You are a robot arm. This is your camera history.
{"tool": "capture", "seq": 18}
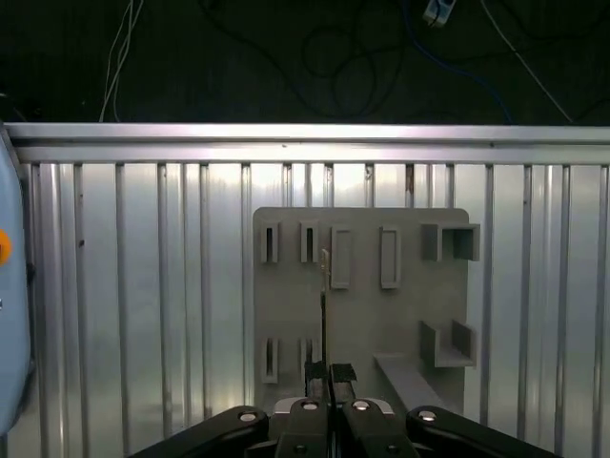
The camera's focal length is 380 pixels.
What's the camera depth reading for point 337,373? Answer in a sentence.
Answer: Its depth is about 0.147 m.
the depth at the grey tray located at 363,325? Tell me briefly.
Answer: Somewhere near 0.364 m.
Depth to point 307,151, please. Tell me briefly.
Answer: 0.364 m.
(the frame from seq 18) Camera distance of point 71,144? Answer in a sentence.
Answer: It's about 0.361 m away.
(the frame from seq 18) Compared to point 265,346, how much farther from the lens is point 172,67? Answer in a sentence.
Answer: It's 0.819 m farther away.
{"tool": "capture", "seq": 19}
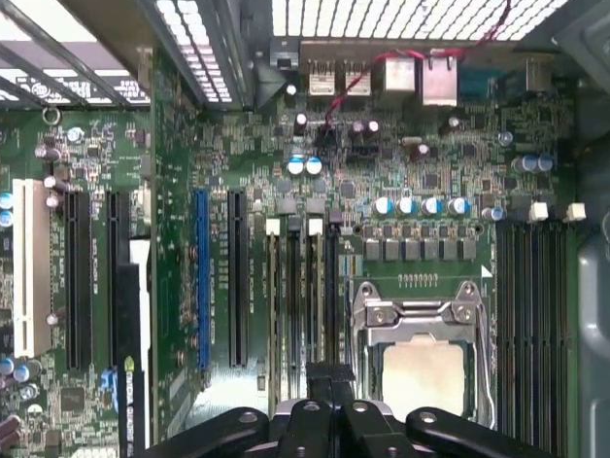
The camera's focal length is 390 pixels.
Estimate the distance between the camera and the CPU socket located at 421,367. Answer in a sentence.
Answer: The camera is 0.199 m from the CPU socket located at 421,367.
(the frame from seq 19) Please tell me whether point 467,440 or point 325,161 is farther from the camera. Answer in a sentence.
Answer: That's point 325,161.
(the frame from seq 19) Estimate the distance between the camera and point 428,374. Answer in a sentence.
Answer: It's about 0.199 m away.
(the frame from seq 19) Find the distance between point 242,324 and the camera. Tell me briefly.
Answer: Roughly 0.199 m.
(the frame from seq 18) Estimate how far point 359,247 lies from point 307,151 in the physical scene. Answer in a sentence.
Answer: I'd say 0.103 m.
